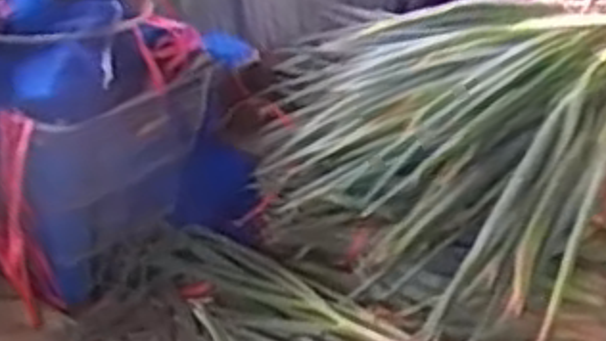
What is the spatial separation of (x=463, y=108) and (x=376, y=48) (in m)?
0.237

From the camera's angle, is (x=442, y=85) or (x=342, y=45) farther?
(x=342, y=45)

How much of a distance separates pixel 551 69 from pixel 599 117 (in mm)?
110

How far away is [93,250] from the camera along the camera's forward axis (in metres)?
1.569

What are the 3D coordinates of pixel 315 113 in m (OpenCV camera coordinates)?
(0.020, -0.092, 1.823)

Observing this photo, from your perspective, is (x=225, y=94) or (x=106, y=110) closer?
(x=106, y=110)

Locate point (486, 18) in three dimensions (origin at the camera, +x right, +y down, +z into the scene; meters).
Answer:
(0.301, -0.251, 1.834)

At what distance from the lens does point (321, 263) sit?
5.754 ft

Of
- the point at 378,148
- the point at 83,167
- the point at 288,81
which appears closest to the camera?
the point at 83,167

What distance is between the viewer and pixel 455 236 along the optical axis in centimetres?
164.9

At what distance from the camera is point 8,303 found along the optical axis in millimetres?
1548

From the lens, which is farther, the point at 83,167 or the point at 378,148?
the point at 378,148

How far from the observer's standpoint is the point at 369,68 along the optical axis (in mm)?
1832

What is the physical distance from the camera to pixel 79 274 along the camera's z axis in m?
1.553

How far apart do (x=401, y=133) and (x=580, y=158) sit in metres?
0.265

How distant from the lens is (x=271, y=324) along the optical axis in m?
1.600

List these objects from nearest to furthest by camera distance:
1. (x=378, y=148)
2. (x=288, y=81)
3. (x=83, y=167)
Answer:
(x=83, y=167) → (x=378, y=148) → (x=288, y=81)

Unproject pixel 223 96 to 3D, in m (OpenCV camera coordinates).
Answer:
(-0.122, -0.114, 1.727)

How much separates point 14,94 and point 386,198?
0.550 metres

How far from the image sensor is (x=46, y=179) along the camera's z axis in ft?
4.839

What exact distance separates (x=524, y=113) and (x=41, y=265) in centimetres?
73.7

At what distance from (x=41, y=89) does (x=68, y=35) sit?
7.9cm

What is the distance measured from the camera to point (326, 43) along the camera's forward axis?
1.916 metres
